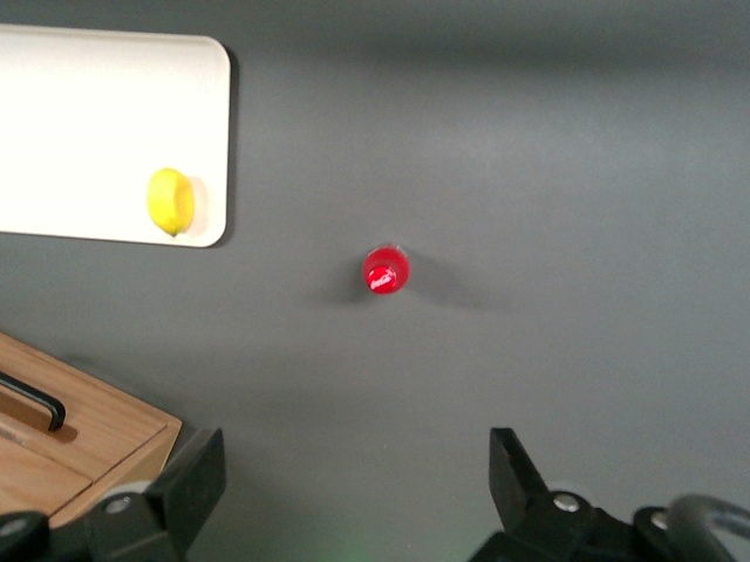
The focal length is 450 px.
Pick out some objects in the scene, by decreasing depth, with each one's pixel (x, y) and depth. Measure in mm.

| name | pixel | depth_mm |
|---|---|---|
| white tray | [87, 117] | 590 |
| wooden drawer box | [108, 437] | 564 |
| yellow lemon | [170, 200] | 551 |
| red bottle | [386, 269] | 452 |

